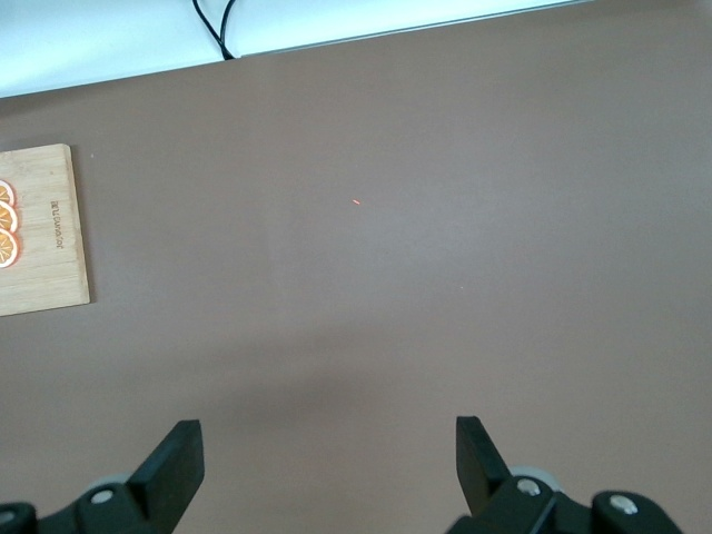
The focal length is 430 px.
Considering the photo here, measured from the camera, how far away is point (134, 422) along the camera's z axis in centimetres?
62.7

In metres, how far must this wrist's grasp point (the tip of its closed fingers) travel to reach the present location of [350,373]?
0.463

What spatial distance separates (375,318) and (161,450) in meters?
0.499

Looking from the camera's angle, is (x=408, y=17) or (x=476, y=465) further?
(x=408, y=17)

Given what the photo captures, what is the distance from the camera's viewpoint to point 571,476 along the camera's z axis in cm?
60.5

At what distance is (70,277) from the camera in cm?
62.3

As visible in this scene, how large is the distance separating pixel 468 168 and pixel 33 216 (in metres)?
0.633

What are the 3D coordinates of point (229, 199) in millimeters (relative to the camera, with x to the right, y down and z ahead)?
(-188, -101, 627)

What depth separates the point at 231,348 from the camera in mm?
624

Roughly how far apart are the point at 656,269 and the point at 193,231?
0.668m

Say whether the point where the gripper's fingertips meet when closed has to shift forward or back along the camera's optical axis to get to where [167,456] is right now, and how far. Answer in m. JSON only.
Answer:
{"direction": "back", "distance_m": 0.041}

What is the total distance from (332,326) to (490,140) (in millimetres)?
350

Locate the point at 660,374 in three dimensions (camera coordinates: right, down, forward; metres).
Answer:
(0.427, 0.149, 0.603)

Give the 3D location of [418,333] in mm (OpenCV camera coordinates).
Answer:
(86, 92, 615)

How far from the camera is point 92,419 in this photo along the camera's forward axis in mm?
629

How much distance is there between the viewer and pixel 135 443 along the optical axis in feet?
2.055

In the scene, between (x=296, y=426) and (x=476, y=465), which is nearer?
(x=476, y=465)

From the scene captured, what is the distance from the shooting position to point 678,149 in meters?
0.607

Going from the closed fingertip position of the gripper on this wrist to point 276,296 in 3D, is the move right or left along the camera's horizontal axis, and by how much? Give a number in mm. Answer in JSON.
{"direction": "left", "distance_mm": 108}

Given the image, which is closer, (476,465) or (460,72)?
(476,465)

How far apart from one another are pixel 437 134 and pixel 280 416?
46.6cm

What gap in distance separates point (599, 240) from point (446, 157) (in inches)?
9.73

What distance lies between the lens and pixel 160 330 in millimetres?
627

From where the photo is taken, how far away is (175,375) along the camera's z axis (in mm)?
626

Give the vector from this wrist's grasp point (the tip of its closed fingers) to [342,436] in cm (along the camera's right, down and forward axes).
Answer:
(-1.3, 18.1, 45.3)
